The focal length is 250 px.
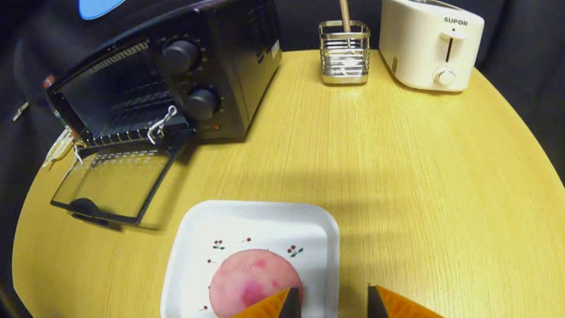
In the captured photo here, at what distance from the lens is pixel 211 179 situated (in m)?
0.286

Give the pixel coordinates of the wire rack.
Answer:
[128, 133]

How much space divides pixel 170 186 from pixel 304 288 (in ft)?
0.696

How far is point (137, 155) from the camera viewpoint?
0.332m

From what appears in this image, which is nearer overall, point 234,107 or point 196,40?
point 196,40

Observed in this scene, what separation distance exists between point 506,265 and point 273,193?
0.256 metres

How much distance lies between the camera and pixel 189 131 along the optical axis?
0.962 ft

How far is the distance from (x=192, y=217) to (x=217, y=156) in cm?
10.1

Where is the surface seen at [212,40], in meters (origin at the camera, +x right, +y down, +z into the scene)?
(-0.070, -0.125, 0.198)

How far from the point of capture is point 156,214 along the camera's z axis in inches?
10.57

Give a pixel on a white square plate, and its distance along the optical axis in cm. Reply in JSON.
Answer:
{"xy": [245, 223], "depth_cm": 23.3}

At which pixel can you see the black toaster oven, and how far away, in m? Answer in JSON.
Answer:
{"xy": [184, 69], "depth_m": 0.210}

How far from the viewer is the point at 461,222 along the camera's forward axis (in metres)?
0.186

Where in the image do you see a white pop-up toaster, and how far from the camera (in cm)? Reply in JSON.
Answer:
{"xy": [432, 42], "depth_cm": 26.4}

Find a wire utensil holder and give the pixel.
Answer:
[344, 52]

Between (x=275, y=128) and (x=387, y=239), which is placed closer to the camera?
(x=387, y=239)

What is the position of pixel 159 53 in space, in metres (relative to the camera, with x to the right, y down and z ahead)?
(-0.128, -0.123, 0.203)

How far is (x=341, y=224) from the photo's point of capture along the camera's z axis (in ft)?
0.711

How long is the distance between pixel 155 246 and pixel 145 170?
0.415 feet

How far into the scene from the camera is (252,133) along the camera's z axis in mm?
327

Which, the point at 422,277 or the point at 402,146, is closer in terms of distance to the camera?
the point at 422,277

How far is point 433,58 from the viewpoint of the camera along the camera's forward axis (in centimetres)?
28.2
